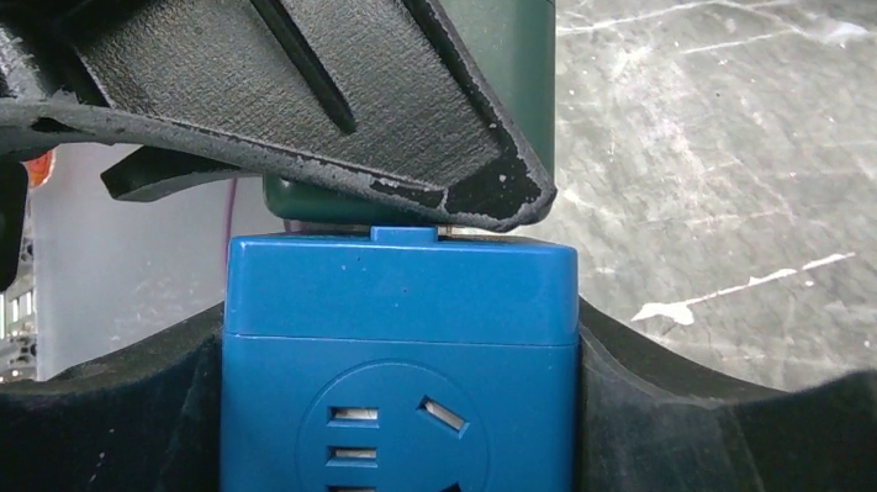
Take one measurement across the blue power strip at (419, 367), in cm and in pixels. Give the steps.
Actual size ≈ 5.8 cm
Edge pixels: (223, 367), (576, 367)
Apparent size = 576 - 223 = 353 px
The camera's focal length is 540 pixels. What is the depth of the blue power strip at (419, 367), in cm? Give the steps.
Distance from the camera = focal length * actual size / apparent size = 540 * 5.8 / 353 = 8.9 cm
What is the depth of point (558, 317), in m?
0.087
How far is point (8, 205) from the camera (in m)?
0.155
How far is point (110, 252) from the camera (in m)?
0.558
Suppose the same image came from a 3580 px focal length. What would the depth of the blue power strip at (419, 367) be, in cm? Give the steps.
Distance from the camera = focal length * actual size / apparent size = 3580 * 5.8 / 353 = 58.8 cm
